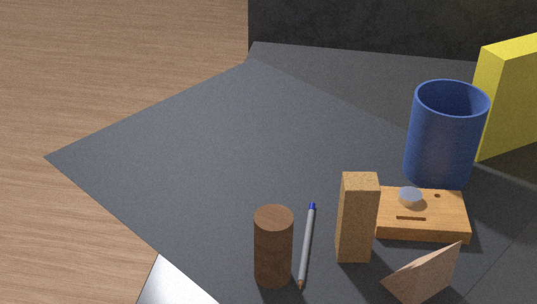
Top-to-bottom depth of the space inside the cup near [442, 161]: 11.6 centimeters
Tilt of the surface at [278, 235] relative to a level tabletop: 90 degrees
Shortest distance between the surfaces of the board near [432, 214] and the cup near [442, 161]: 1.7 centimeters
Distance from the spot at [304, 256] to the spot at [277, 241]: 8.4 centimeters
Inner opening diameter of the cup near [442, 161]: 8.7 centimeters
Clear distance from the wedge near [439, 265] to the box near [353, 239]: 2.6 centimeters
